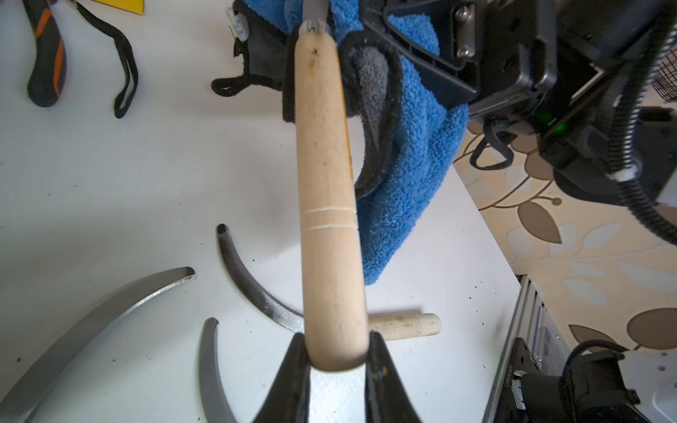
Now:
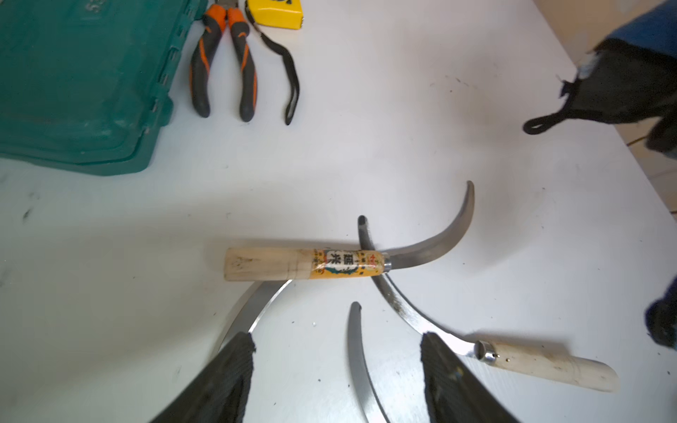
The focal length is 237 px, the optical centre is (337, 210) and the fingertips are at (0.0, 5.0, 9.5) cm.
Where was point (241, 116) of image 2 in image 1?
[32, 98]
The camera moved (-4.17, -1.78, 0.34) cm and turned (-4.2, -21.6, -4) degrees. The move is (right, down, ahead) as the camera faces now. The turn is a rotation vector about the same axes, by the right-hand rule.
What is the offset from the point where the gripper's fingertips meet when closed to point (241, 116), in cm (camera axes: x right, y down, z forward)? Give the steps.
Same point in image 1: (32, 98)
Lens distortion: small
Without the rotation = (32, 98) rotated by (4.2, 21.6, 4) degrees = (198, 99)
Shift in x = 198 - 241 = -43 px
Pixels from centre = 198 - 337 = -139 px
Depth = (focal length × move right - pixels from centre × move ahead) / shift = (237 × (-4.17) - (-139) × 0.34) / (-43) = (-988.29 - (-47.26)) / (-43) = -941.03 / (-43) = 21.9 cm
Right of the camera ≈ -8.9 cm
Down from the camera ≈ -8.2 cm
From the fingertips = (right, down, depth) - fingertips = (-8.9, -8.2, 21.9) - (0.0, 5.0, 9.5) = (-8.9, -13.2, 12.4) cm
Between the fingers? no
